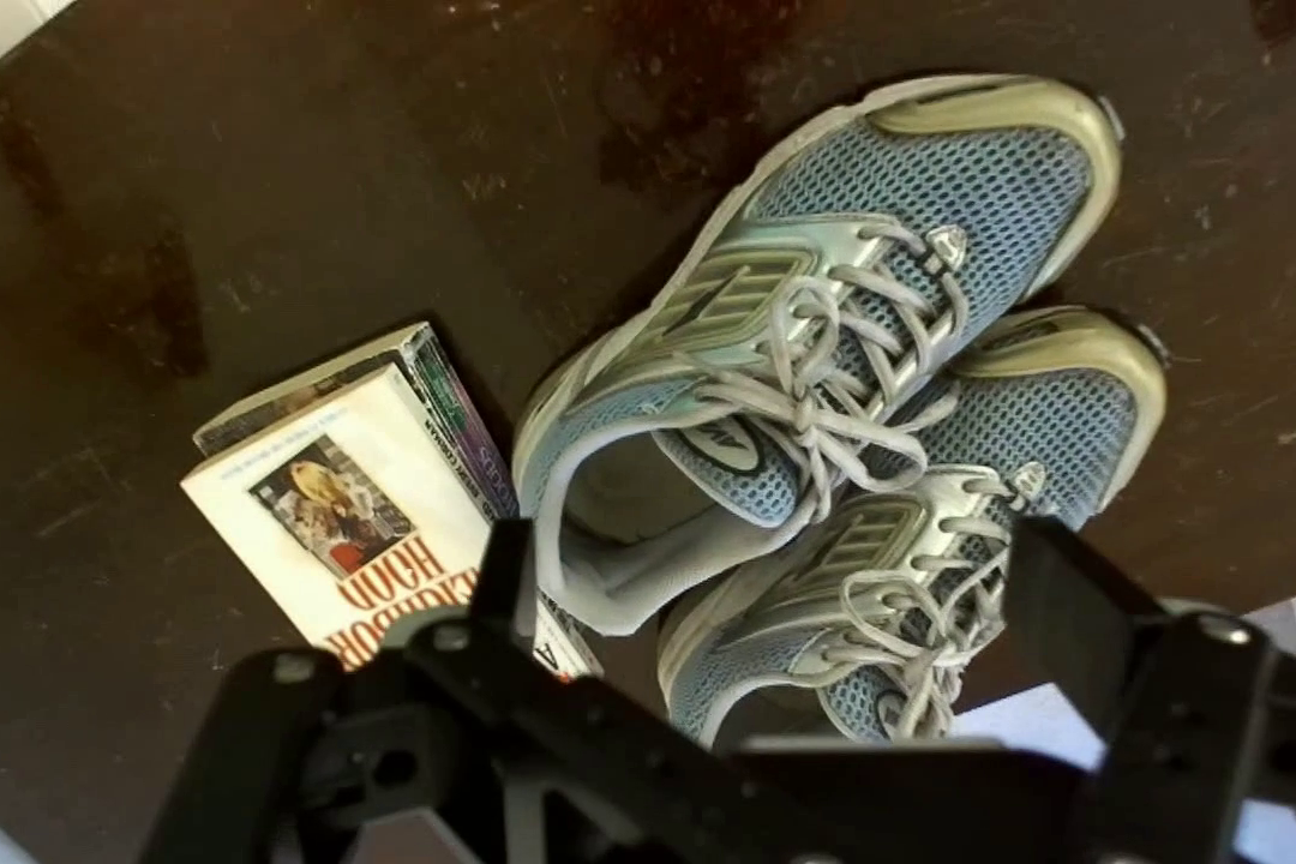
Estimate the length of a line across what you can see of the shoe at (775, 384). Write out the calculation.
Real size ≈ 24.1 cm
Endpoints: (560, 604), (1067, 86)
Apparent size = √((1067 − 560)² + (604 − 86)²) = 725 px
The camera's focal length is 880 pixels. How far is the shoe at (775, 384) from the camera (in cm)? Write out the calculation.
Depth = focal length × real size ÷ apparent size = 880 × 24.1 ÷ 725 = 29.3 cm
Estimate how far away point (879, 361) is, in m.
0.29
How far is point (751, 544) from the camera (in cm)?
30.5
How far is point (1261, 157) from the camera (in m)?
0.34
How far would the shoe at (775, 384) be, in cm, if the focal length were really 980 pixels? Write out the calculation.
Depth = focal length × real size ÷ apparent size = 980 × 24.1 ÷ 725 = 32.6 cm
